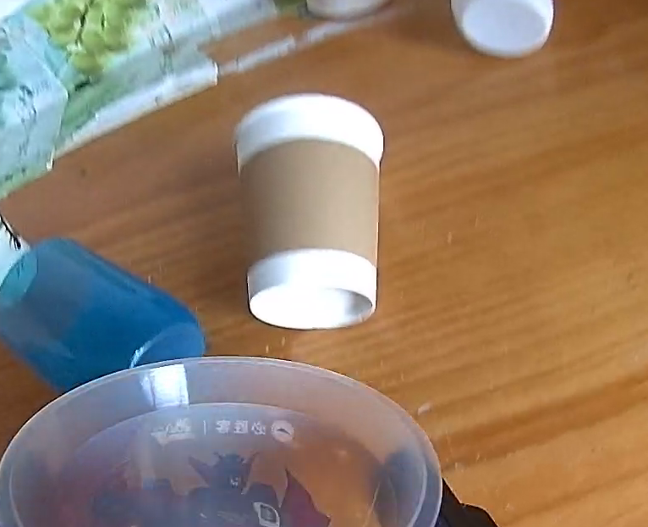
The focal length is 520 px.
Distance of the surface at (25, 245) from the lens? around 31.1 centimetres
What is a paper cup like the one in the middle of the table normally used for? It is normally used for holding drinks such as coffee or tea.
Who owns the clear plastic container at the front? I can't tell from the photo who owns it.
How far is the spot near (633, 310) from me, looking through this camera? around 20.0 centimetres
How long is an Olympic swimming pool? An Olympic swimming pool is 50 metres long.
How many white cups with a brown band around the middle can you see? Just one.
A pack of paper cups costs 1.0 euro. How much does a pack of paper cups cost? 1.0 euro.
